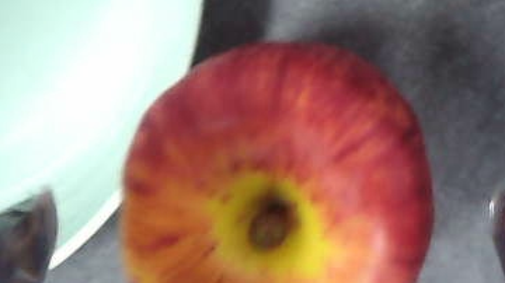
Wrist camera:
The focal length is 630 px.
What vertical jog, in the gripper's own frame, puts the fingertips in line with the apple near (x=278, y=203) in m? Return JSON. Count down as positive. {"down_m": -0.007}
